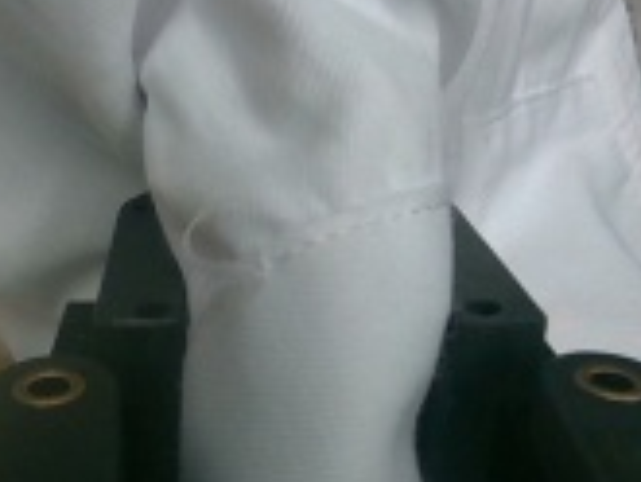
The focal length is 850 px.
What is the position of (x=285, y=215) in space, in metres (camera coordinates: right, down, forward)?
(-0.004, -0.002, 0.083)

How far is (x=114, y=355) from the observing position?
3.12 inches

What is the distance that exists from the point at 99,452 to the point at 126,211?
4.5 centimetres

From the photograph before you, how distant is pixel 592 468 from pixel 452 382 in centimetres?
1.9

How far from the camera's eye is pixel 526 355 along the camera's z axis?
0.271 ft

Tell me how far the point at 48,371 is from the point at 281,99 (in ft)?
0.114

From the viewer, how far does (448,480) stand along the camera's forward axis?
3.30 inches

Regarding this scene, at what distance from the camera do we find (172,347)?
0.264 feet

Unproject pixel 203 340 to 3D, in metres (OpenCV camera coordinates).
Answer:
(-0.012, 0.010, 0.083)

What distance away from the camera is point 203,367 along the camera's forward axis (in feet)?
0.269

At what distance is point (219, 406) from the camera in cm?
8.0

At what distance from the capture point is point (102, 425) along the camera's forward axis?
0.067 m

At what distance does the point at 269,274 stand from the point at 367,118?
0.018 m

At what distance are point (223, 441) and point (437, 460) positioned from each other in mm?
21

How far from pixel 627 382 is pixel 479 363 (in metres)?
0.013

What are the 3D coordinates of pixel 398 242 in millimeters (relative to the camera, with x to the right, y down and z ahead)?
(7, 0, 82)

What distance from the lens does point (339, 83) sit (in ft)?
0.274

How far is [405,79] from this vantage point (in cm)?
8.6
